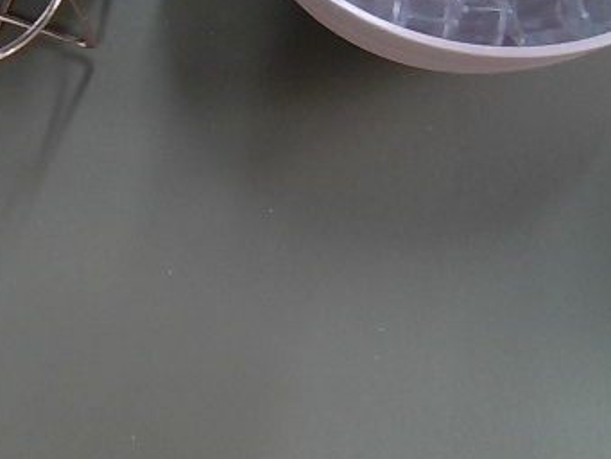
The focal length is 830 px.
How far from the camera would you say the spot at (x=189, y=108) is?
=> 35.7 centimetres
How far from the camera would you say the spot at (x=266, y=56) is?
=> 36.3 centimetres
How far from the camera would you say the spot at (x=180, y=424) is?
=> 33.8 centimetres
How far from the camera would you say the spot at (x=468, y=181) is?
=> 36.0 centimetres
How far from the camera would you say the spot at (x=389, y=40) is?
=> 27.7 centimetres
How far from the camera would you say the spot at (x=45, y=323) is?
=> 34.0 centimetres
